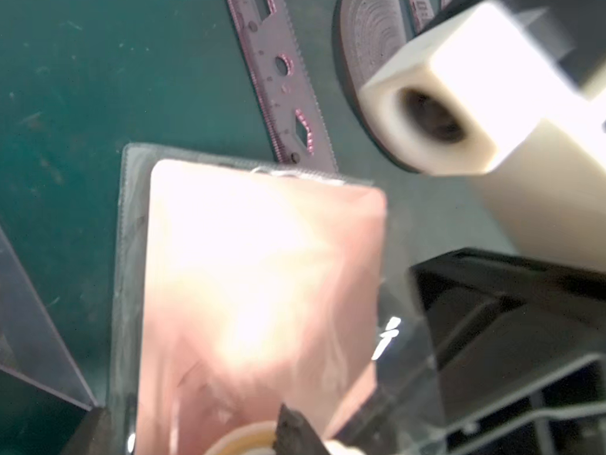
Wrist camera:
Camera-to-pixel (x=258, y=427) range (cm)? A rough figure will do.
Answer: 9cm
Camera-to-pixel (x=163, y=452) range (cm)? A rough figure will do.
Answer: 9cm
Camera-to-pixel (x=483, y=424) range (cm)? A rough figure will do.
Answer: 13cm
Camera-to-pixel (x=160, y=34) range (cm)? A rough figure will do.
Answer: 11cm
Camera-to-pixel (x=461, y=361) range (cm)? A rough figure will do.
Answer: 13cm
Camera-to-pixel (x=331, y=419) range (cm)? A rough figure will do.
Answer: 11cm
